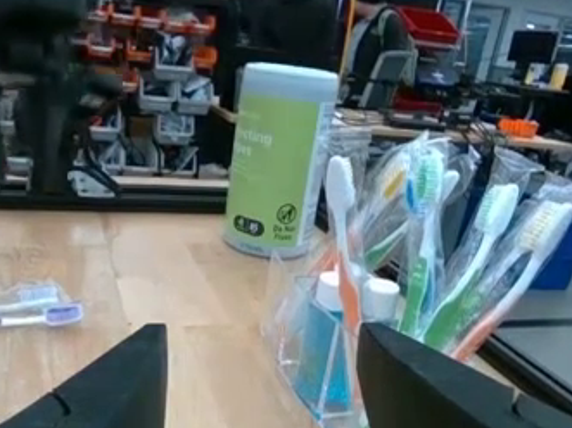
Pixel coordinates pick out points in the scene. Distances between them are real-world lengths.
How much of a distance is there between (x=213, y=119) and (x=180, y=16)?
45.3 cm

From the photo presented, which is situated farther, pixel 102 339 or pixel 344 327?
pixel 102 339

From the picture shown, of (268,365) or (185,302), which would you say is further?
(185,302)

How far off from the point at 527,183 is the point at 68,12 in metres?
0.302

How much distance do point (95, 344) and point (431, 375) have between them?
38.7cm

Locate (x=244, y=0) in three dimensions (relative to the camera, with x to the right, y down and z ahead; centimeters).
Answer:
(-17.9, -87.7, 236.2)

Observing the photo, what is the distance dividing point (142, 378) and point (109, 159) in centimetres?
230.6

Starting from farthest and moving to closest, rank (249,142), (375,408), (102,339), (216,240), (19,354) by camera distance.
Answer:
(216,240) → (249,142) → (102,339) → (19,354) → (375,408)

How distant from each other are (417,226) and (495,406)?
0.215 m

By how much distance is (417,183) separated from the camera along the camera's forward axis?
0.276 m

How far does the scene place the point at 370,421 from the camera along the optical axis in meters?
0.100

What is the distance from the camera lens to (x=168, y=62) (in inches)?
90.16

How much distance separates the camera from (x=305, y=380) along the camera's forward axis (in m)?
0.400

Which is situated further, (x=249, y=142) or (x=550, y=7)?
(x=550, y=7)

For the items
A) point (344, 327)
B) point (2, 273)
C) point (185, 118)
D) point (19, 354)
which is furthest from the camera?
point (185, 118)

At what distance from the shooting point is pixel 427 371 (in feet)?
0.279

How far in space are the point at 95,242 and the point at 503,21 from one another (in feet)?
17.783

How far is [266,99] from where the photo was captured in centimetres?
60.6

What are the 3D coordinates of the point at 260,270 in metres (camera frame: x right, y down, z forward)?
(-0.030, 0.062, 0.619)

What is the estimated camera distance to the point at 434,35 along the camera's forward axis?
15.026 feet

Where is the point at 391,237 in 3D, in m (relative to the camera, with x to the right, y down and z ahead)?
(0.052, 0.012, 0.295)

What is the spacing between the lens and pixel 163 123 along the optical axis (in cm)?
241.7

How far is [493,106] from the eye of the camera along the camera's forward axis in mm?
3864
